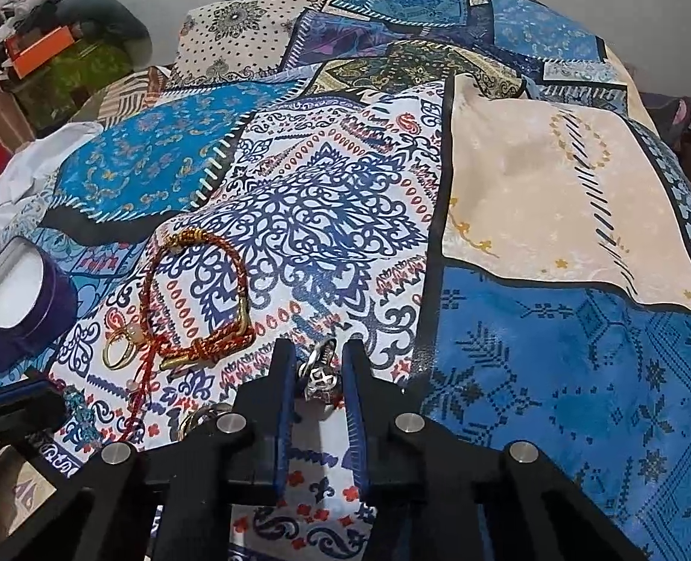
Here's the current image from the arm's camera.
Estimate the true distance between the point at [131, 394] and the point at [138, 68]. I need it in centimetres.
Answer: That's roughly 196.0 cm.
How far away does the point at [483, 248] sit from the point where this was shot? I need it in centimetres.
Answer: It's 17.2 cm away.
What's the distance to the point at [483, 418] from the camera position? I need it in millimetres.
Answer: It's about 103 mm away.
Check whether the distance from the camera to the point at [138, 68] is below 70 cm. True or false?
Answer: false
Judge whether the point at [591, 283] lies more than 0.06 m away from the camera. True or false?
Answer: true
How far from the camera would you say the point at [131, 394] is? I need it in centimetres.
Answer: Roughly 12.6 cm.
